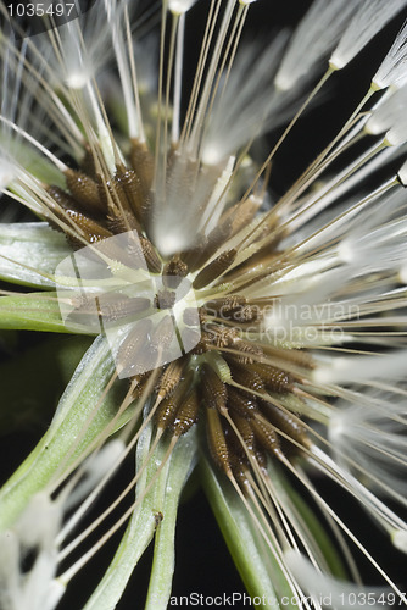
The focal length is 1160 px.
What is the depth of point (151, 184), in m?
0.055
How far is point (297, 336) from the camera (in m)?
0.055
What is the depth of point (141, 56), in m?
0.065
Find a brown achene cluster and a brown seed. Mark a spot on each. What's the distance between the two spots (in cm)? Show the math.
Brown achene cluster: pixel (223, 321), depth ≈ 5.3 cm
Brown seed: pixel (217, 441), depth ≈ 5.2 cm
Gap across the image ≈ 0.5 cm
Depth gap = 5.3 − 5.2 = 0.1 cm
Straight-line distance = √(gap across the image² + depth gap²) = √(0.5² + 0.1²) = 0.5 cm
